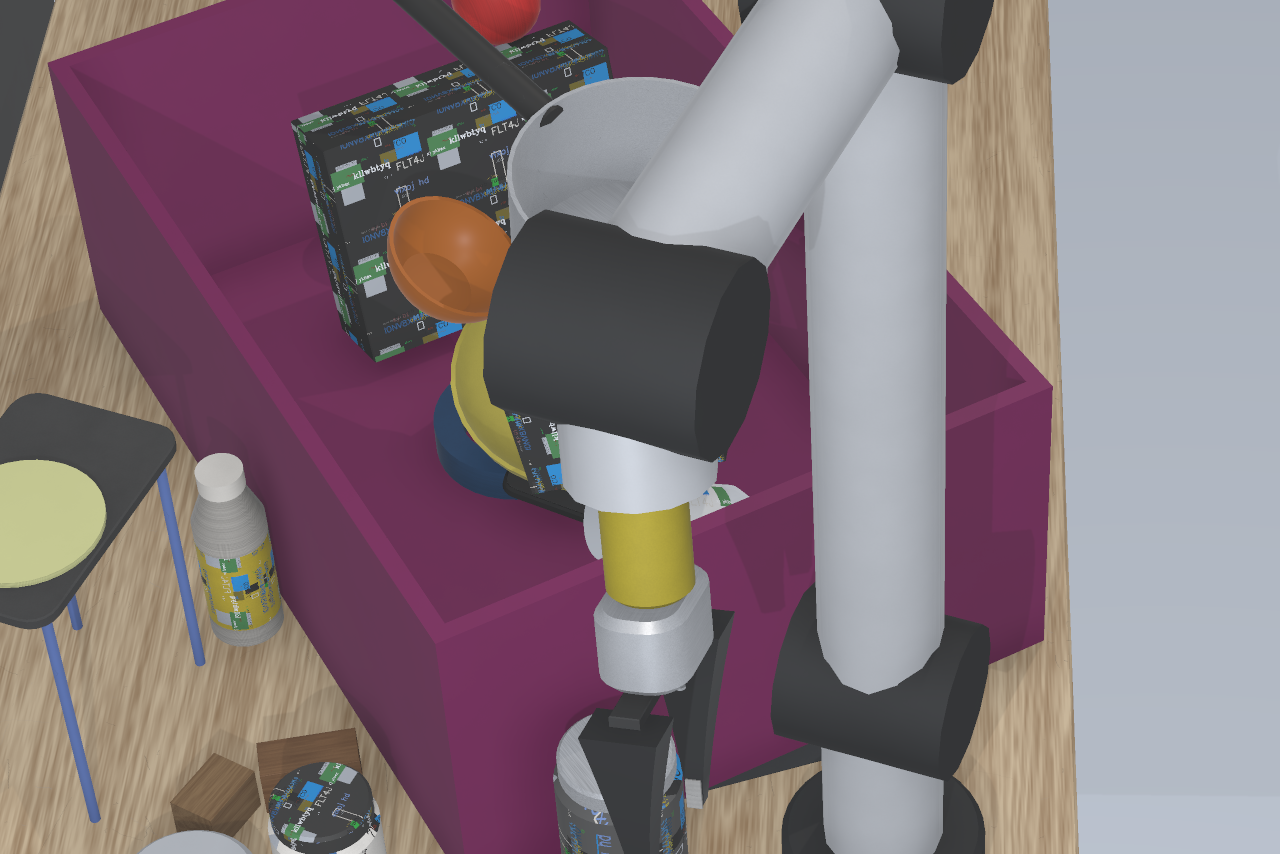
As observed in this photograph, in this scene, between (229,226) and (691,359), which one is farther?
(229,226)

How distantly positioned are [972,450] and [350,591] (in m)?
0.376

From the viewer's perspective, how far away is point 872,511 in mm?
1872

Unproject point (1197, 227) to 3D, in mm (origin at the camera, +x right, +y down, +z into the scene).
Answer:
(588, -211, 3793)

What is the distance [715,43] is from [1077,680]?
1.162 metres

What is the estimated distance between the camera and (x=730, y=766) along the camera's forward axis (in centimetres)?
217.7

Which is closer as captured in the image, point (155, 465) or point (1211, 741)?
point (155, 465)

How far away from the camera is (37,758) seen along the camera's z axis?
7.306 ft

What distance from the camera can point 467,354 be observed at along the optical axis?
7.681ft

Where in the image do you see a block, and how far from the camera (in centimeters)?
(217, 798), 215.4 centimeters

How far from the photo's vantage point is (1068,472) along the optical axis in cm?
354.3

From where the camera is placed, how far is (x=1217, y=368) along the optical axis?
3.638 meters

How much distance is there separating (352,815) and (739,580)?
25.9cm

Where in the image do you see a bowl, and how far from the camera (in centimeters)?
(446, 257), 236.2 centimeters

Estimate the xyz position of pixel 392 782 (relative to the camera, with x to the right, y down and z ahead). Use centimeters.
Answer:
(-15.1, 21.7, 219.7)

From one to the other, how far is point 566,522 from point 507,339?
809 millimetres

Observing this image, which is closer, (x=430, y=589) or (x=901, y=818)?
(x=901, y=818)

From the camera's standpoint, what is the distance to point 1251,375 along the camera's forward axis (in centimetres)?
362.8

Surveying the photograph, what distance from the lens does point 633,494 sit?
156.8cm
